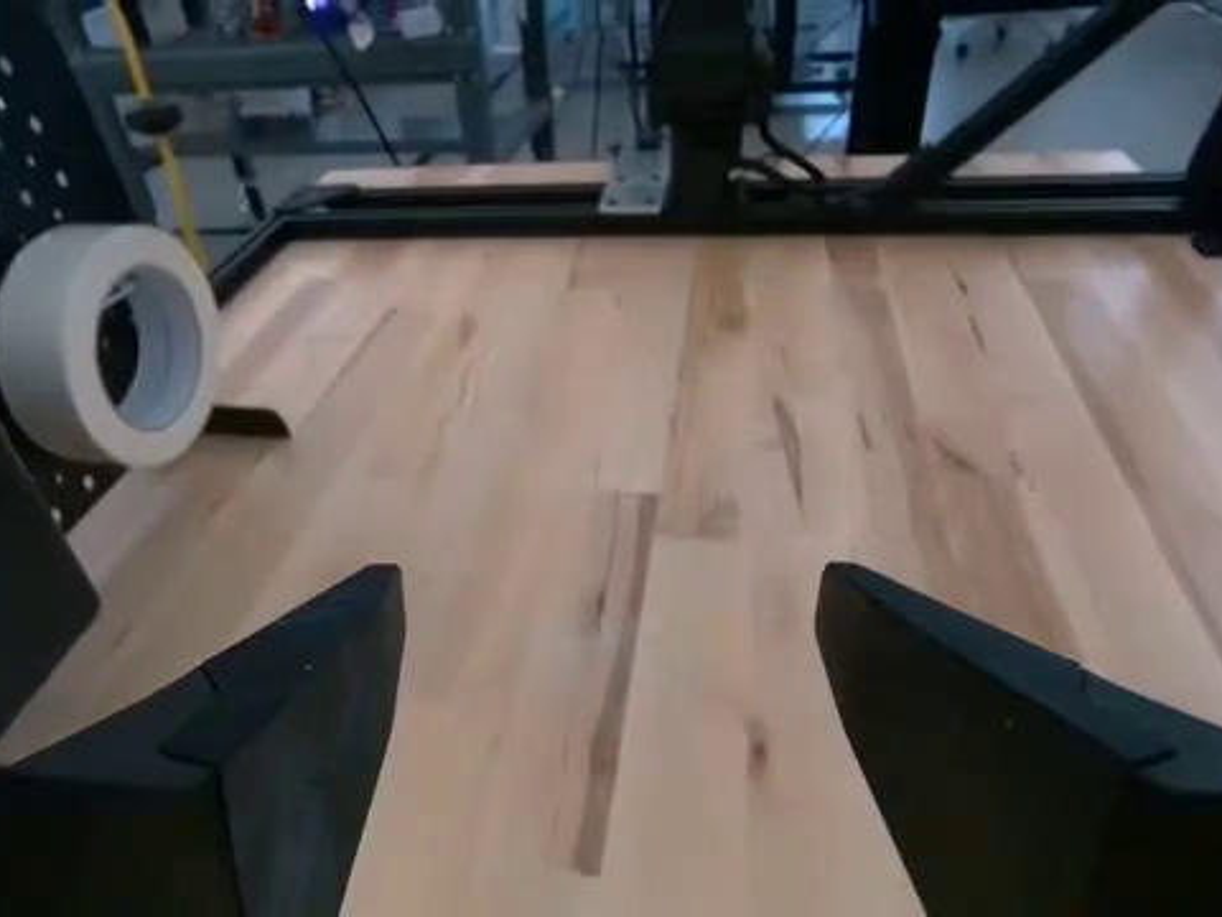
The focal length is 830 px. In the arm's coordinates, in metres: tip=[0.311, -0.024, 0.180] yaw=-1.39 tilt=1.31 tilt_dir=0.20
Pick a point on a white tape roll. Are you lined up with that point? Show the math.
White tape roll: pixel (77, 258)
Where the gripper would land, going straight down: below the picture
Offset right in the picture ≈ -0.215 m
Offset up in the picture ≈ 0.261 m
Picture right, in the arm's axes = (cos(yaw), sin(yaw)) = (cos(-1.39), sin(-1.39)) = (0.180, -0.984)
Picture up, in the arm's axes = (-sin(yaw), cos(yaw)) = (0.984, 0.180)
Move = offset right * picture right + offset up * picture up = -0.215 * (0.180, -0.984) + 0.261 * (0.984, 0.180) = (0.218, 0.259) m
Goal = tip + move = (0.311, -0.024) + (0.218, 0.259) = (0.529, 0.235) m
Length of the move = sqrt(0.218^2 + 0.259^2) = 0.339 m
Lined up (within 0.02 m)? 0.339 >= 0.02, so no
